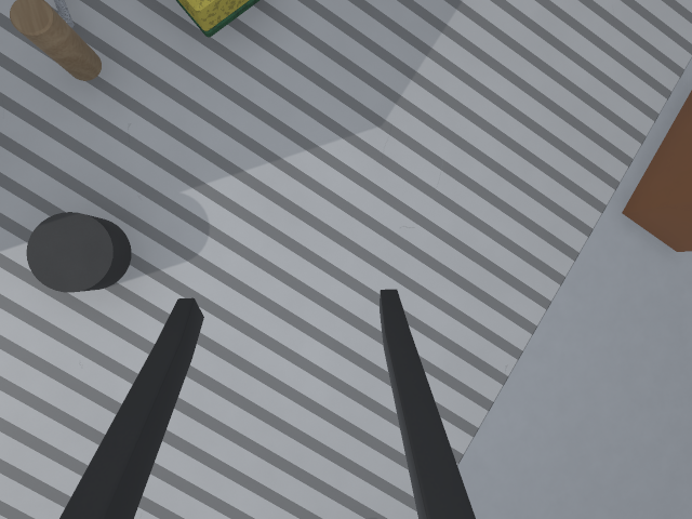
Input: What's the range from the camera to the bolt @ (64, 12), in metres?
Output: 0.24 m
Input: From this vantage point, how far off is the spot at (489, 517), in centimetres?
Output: 111 cm
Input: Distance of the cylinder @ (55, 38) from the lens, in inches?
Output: 8 in
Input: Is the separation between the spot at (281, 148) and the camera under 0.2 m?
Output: no
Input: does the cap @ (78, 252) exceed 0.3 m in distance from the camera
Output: no
